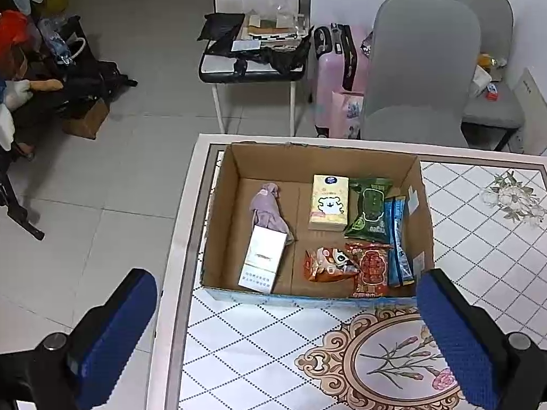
Q1. Is the green wipes pack at (369,207) neither left of the centre nor in the exact middle of the photo?
A1. Yes

Q2. To touch the green wipes pack at (369,207) and then the white pack at (264,259), should the gripper travel to the right or left?
A2. Left

